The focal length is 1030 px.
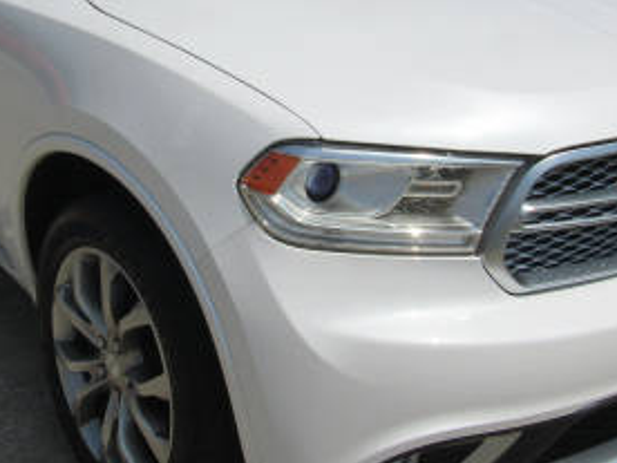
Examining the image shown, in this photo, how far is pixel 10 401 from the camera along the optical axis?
2.96 meters

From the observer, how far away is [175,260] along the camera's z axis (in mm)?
2108

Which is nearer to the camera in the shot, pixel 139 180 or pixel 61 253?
pixel 139 180

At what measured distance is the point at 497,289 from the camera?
1.94 meters

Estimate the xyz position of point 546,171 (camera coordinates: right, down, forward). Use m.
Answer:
(0.43, -0.11, 1.93)

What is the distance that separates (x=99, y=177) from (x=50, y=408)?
0.90 meters

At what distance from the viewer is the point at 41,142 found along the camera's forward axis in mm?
2382

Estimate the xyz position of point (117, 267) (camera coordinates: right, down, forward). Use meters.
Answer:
(-0.42, 0.08, 2.22)

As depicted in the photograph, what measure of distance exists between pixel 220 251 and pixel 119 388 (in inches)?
25.2

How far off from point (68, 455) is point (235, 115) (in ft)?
4.15

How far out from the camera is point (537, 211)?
195 cm

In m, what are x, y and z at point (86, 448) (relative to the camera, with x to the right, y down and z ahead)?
(-0.55, 0.53, 2.53)

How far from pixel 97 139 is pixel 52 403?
0.93 m

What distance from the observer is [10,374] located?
10.2 ft

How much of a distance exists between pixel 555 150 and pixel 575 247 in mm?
223

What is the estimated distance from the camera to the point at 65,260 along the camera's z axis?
7.96ft

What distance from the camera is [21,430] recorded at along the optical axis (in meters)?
2.82

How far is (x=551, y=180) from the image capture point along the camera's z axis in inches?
77.7

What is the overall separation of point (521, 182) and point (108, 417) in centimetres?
114
